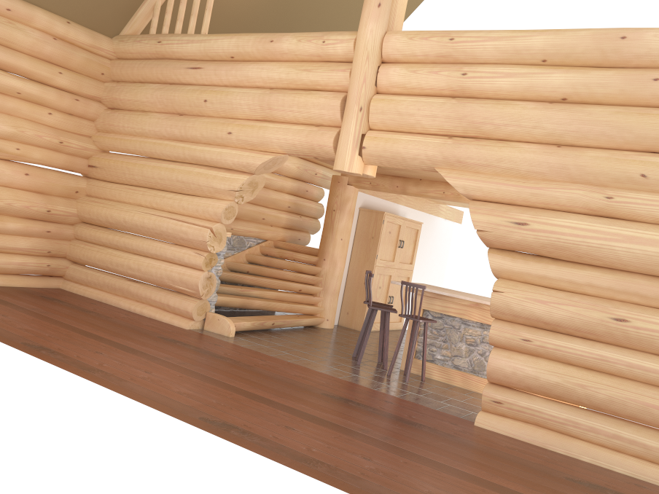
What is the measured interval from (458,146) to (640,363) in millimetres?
3049

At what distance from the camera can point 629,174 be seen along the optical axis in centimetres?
653

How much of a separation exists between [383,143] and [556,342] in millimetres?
3161

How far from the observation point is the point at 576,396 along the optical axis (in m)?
6.61

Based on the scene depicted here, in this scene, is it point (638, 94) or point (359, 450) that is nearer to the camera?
point (359, 450)

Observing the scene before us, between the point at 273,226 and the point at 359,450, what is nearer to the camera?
the point at 359,450

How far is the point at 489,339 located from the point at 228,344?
144 inches

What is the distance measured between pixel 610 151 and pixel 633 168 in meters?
0.33

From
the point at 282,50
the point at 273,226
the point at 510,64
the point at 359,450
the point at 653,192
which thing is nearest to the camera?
the point at 359,450

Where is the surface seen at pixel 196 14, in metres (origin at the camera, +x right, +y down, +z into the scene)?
(-2.15, -3.76, 10.40)

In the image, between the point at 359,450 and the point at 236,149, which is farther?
the point at 236,149

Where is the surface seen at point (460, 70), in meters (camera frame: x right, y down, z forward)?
(1.57, -2.12, 7.70)

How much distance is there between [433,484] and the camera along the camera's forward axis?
5012mm

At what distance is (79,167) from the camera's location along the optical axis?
11.1 metres

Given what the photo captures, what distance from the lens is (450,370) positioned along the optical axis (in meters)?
9.12

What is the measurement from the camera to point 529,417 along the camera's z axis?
22.5 ft

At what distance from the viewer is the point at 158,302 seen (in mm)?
9955

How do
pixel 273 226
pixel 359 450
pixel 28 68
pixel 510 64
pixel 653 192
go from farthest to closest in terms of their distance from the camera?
1. pixel 273 226
2. pixel 28 68
3. pixel 510 64
4. pixel 653 192
5. pixel 359 450

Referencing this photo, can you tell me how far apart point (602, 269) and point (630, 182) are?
94cm

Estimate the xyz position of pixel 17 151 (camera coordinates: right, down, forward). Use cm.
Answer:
(-488, -149, 1014)

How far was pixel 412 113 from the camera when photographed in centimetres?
791

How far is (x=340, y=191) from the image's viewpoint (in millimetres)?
12273

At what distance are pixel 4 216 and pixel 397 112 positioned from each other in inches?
254
